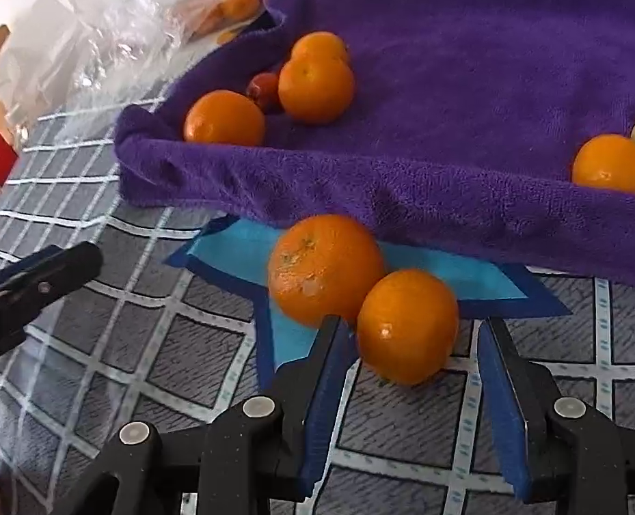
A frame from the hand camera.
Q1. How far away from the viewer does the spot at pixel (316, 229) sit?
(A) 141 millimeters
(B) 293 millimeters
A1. A

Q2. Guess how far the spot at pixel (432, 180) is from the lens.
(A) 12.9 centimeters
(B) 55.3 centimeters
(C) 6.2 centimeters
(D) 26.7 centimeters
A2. A

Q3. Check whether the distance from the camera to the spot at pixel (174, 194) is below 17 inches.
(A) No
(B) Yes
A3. B

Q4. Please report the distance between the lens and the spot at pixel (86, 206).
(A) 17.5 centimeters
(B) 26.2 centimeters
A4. B

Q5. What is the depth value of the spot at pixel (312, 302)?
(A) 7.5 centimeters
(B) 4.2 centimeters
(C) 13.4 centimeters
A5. C

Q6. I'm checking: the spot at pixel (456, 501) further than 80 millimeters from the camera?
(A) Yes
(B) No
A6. A

